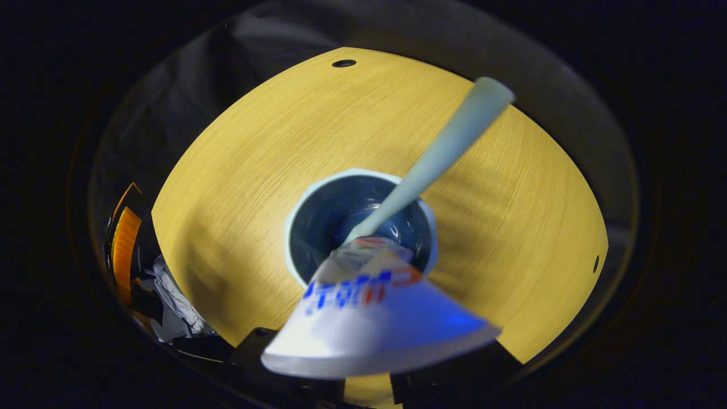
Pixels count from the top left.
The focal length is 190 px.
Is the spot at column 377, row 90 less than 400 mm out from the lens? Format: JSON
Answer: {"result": true}
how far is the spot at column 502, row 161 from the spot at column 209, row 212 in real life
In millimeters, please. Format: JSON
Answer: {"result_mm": 519}
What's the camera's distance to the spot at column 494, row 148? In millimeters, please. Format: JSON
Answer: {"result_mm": 232}
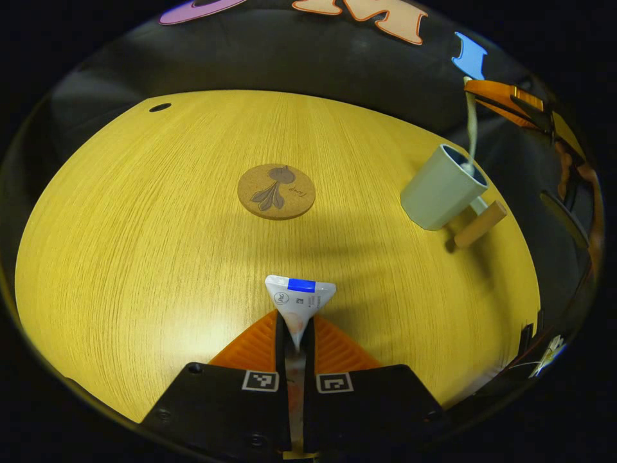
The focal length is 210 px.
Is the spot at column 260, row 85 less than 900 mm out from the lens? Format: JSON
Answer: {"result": true}
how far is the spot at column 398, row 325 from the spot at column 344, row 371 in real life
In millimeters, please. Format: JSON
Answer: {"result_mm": 106}
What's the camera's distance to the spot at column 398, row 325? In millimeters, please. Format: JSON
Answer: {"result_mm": 155}
